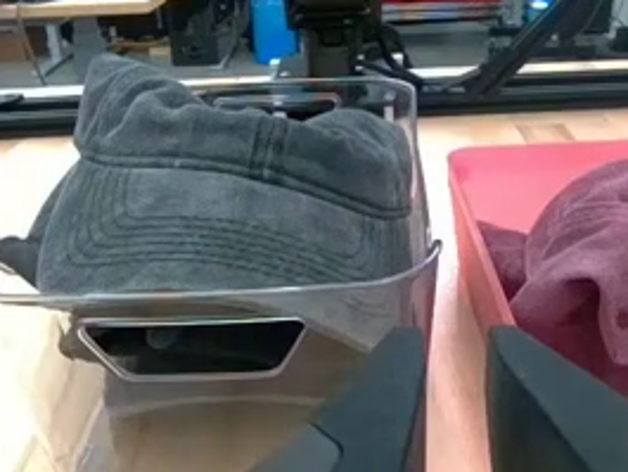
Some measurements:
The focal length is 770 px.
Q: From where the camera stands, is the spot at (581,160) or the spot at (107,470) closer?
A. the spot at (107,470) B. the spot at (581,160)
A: A
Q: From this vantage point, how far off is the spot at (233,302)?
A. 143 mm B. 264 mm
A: B
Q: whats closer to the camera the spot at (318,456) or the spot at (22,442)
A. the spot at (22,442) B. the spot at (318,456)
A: B
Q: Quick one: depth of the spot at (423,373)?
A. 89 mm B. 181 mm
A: A
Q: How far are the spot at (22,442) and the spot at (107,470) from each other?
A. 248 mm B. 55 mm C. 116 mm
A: B
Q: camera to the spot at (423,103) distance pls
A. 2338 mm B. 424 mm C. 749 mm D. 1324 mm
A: C
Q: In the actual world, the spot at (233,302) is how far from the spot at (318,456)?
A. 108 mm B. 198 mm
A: B
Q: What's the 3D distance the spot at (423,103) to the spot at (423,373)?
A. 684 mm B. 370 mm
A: A
